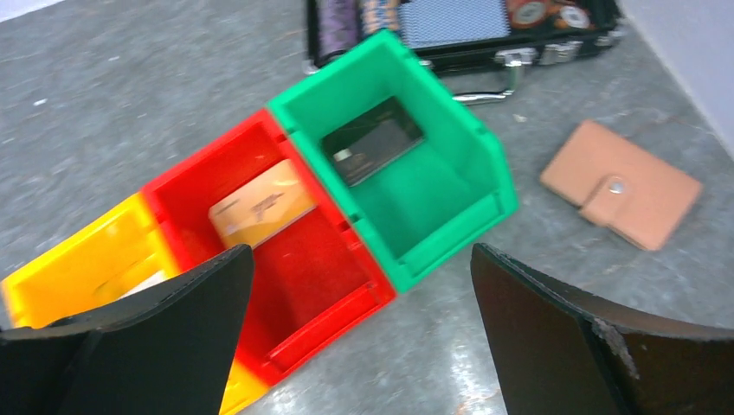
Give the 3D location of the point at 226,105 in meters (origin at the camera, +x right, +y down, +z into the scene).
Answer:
(-0.149, -0.111, 0.401)

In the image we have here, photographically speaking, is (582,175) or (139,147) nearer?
(582,175)

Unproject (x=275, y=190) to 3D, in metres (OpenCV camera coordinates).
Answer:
(-0.082, -0.017, 0.344)

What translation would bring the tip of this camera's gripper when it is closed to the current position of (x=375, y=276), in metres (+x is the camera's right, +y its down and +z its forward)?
(0.008, 0.032, 0.121)

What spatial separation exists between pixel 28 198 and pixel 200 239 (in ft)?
0.77

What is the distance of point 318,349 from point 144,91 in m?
0.35

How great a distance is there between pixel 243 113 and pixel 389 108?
15.6 cm

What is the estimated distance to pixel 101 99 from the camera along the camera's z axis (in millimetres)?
423

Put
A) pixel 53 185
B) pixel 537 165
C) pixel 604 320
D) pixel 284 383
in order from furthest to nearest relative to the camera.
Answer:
pixel 53 185
pixel 537 165
pixel 284 383
pixel 604 320

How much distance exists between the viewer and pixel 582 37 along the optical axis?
336 mm

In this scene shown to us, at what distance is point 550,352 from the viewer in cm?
8.6

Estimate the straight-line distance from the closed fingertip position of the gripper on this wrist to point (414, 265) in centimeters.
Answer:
14.4

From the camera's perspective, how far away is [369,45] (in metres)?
0.31

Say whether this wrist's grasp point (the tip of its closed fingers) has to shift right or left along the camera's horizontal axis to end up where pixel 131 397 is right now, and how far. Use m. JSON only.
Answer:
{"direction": "left", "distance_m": 0.044}

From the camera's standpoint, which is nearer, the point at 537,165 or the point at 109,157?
the point at 537,165

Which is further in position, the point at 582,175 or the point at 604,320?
the point at 582,175

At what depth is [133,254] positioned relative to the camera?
1.093ft

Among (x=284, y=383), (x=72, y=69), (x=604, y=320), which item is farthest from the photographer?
(x=72, y=69)

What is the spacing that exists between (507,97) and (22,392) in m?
0.39

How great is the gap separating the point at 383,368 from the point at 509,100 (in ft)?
0.91

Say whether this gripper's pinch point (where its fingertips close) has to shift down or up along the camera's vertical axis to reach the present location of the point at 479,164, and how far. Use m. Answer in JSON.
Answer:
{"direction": "up", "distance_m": 0.052}

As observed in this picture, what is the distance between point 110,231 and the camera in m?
0.29

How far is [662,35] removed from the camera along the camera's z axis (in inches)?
14.33

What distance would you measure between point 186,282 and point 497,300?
0.10 metres

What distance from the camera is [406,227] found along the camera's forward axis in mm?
334

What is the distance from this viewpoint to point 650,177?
309 millimetres

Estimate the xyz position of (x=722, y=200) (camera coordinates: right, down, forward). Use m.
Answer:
(0.303, -0.008, 0.315)
